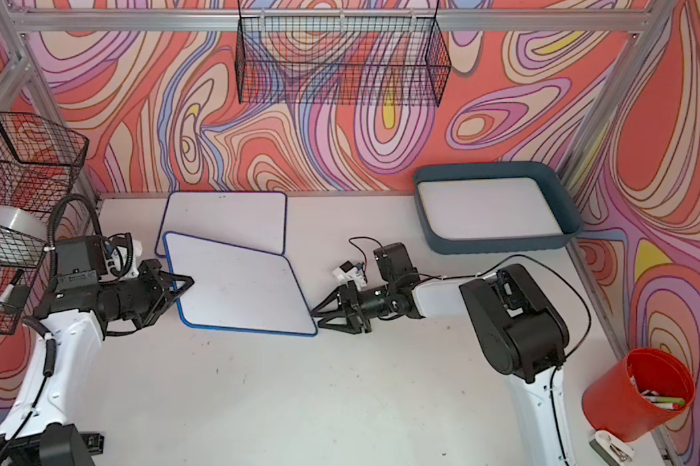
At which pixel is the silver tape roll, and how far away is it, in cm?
(16, 234), 70.7 cm
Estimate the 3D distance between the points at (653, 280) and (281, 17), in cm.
86.4
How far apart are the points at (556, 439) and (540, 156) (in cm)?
77.7
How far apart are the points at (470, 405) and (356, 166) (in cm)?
60.2
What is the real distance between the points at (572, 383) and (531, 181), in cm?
52.6
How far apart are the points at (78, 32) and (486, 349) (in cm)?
92.3
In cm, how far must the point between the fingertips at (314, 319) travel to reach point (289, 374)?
11.8
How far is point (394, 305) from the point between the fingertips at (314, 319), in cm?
17.9
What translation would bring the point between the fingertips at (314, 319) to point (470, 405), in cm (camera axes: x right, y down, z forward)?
28.6, 14.5, -7.8
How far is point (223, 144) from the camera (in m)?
1.153
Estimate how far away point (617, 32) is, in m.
0.934
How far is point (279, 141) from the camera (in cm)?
115.2
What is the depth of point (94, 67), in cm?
99.7
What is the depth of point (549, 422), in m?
0.625
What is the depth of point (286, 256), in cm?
109.7
